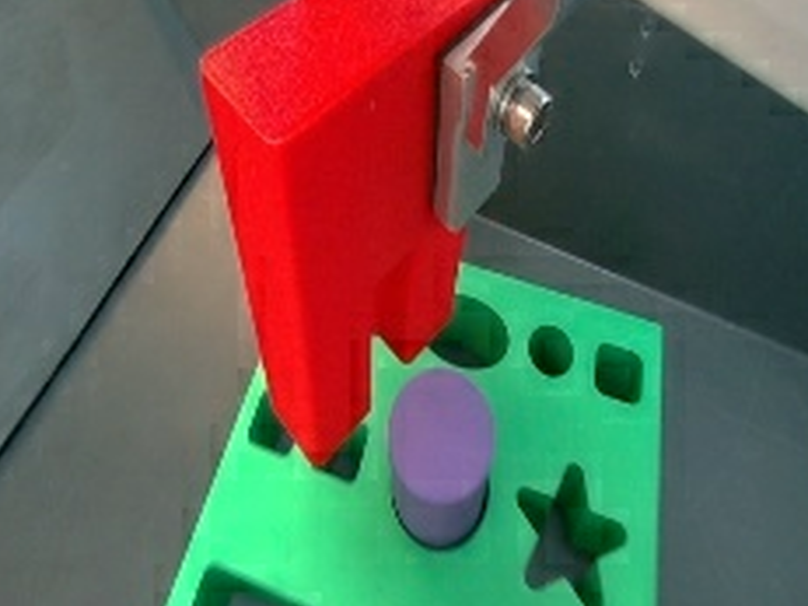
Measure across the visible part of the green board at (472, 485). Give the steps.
Physical span ≈ 23.7 cm
Endpoints: (215, 485), (655, 485)
Span in the image = 655 − 215 = 440 px
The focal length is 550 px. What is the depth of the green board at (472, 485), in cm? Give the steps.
Distance = focal length × physical span / span in the image = 550 × 23.7 / 440 = 29.6 cm
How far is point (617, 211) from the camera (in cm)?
39.0
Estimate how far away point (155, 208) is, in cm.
43.8
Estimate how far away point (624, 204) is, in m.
0.39
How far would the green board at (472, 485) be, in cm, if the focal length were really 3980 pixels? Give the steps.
Distance = focal length × physical span / span in the image = 3980 × 23.7 / 440 = 214.4 cm
